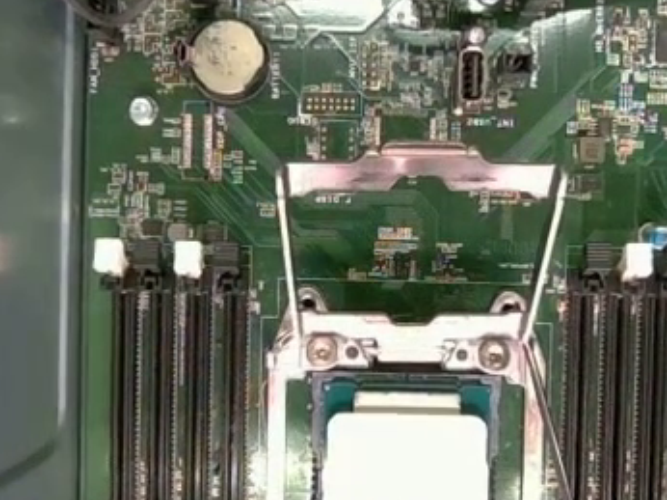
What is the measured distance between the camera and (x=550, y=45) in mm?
208

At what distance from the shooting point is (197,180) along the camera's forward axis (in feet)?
0.699

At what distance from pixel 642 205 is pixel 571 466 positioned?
0.074m

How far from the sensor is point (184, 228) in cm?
21.1

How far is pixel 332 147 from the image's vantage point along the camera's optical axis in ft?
0.692

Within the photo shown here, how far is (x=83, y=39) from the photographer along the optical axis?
212 millimetres

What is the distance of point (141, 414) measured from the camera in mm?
213

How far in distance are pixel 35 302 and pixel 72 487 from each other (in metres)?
0.057

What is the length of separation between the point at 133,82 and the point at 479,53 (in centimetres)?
9.5

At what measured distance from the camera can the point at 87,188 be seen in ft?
0.703

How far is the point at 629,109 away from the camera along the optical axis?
0.207 m

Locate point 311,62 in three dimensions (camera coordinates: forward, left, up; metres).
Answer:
(0.211, 0.006, 0.051)

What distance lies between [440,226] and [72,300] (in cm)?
10.2

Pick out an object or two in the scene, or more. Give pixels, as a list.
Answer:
- cpu cover [415,176]

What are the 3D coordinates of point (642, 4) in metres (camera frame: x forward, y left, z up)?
(0.207, -0.086, 0.068)
